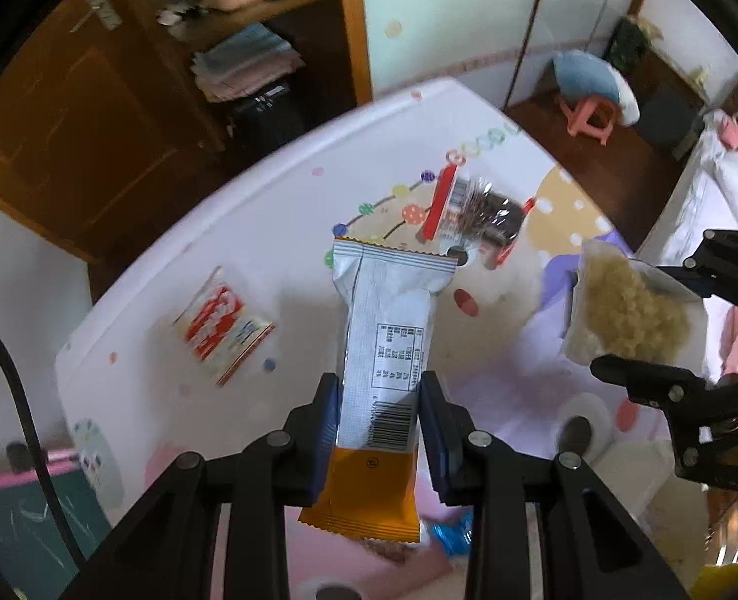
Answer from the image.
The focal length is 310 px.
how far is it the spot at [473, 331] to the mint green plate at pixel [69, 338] mint green plate not found
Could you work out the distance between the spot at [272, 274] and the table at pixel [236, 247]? 4.9 cm
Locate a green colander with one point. not in the image
